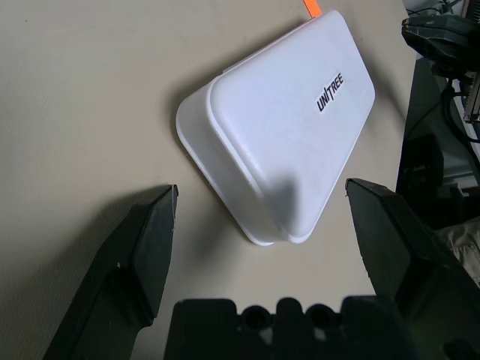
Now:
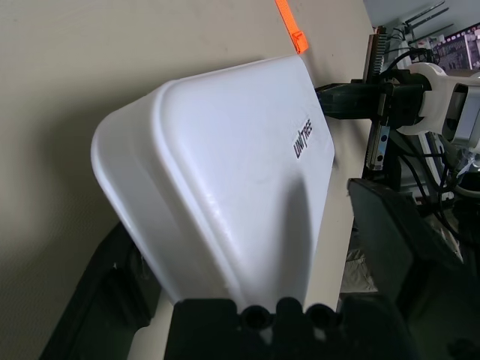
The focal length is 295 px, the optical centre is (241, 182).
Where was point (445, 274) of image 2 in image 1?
on the gripper
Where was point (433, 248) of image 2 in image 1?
on the gripper
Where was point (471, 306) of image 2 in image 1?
on the gripper
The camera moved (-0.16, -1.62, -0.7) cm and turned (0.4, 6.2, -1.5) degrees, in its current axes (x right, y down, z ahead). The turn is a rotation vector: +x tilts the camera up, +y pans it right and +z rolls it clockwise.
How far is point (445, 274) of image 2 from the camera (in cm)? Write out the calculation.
In image 1: it moves with the camera, so can't triangulate
Depth ~ 6.8 cm
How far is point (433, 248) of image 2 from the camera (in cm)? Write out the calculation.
In image 1: it moves with the camera, so can't triangulate
Depth ~ 7.4 cm
